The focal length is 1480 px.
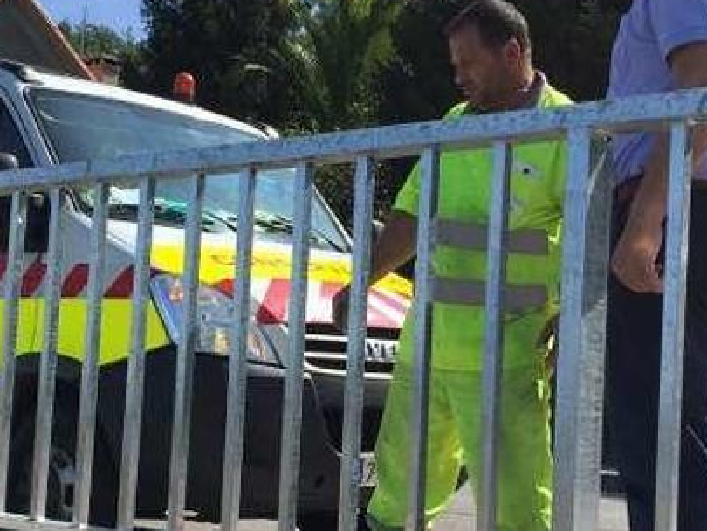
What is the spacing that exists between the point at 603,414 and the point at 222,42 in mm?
33799

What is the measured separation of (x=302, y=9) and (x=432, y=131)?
30.7 meters

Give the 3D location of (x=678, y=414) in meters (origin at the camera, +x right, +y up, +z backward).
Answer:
(0.54, -0.25, -2.46)

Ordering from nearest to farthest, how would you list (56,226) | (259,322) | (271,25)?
1. (56,226)
2. (259,322)
3. (271,25)

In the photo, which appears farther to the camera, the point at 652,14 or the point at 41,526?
the point at 41,526

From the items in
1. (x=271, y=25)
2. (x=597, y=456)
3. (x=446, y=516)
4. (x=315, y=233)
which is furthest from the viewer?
(x=271, y=25)

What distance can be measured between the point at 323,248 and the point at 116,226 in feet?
3.12

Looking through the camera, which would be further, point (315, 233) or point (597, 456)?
point (315, 233)

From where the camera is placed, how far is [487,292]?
2.77m

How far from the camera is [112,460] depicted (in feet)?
17.7

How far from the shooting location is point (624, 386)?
2779mm

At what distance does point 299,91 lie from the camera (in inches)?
1285

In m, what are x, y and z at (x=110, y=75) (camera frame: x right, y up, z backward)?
(-5.99, 4.67, -36.17)

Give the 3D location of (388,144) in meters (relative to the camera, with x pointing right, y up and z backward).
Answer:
(0.07, 0.24, -2.92)

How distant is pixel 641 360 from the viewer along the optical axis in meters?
2.76

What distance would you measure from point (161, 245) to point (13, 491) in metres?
1.13

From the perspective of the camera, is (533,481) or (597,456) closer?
(597,456)

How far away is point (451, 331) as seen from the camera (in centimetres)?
399

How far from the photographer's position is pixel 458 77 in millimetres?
4354

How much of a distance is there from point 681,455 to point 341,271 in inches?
135

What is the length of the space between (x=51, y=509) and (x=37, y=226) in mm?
1186

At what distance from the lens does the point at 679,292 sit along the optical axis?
8.13 ft

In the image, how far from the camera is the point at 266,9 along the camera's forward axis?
36.5 metres
